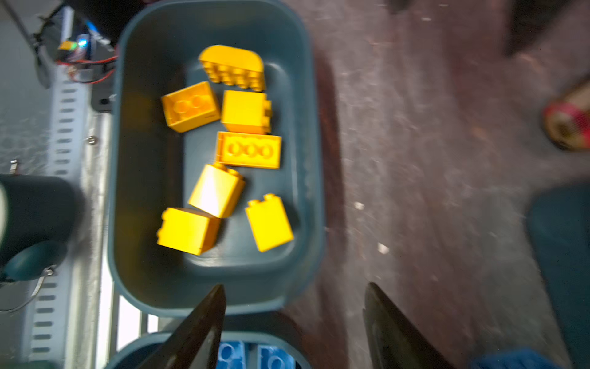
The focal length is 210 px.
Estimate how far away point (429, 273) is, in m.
0.22
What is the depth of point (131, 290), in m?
0.15
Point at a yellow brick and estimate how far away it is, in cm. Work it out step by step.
Position in the image: (267, 216)
Edges: (251, 227), (286, 215)
Span in the image = sqrt((286 - 251)^2 + (227 - 215)^2) = 37 px
True span: about 3.3 cm
Depth = focal length * true span / span in the image = 210 * 3.3 / 37 = 18.7 cm
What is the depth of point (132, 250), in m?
0.17
